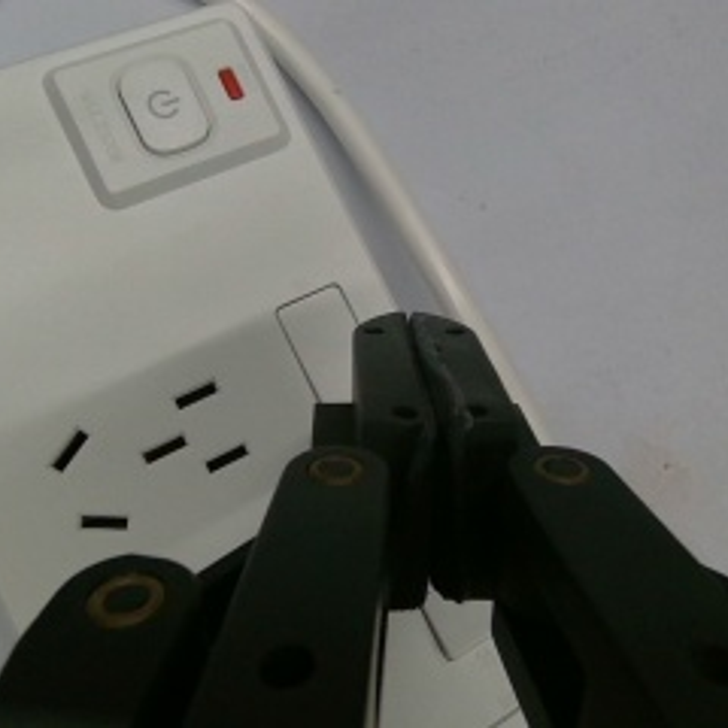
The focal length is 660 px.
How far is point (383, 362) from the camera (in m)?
0.089
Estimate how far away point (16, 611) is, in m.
0.108
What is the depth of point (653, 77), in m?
0.181
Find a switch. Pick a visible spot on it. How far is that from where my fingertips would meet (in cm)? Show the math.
Where the fingertips would meet: pixel (422, 376), depth ≈ 11.2 cm
Switch: pixel (159, 110), depth ≈ 12.2 cm
Ahead = object depth - fingertip depth = 12.2 - 11.2 = 1.0 cm
Right of the fingertips ≈ -4.8 cm
Down from the fingertips ≈ -4.9 cm
Distance = sqrt(ahead^2 + right^2 + down^2) = sqrt(1.0^2 + (-4.8)^2 + (-4.9)^2) = 6.9 cm
